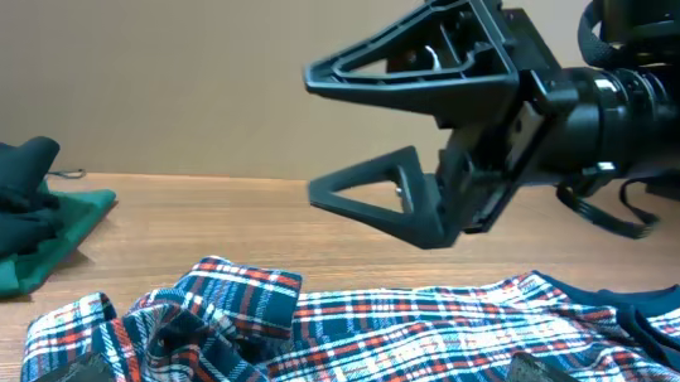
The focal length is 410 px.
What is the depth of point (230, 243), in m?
0.454
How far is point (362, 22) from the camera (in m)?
0.529
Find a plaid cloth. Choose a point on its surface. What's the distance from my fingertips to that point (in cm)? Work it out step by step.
Where the fingertips would meet: at (308, 372), depth ~ 9.5 cm
Plaid cloth: at (261, 367), depth ~ 29.7 cm
Ahead = object depth - fingertip depth = 29.7 - 9.5 = 20.2 cm
Right of the fingertips ~ -3.6 cm
Down from the fingertips ~ 6.8 cm
Distance = sqrt(ahead**2 + right**2 + down**2) = sqrt(20.2**2 + (-3.6)**2 + 6.8**2) = 21.6 cm
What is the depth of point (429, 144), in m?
0.645
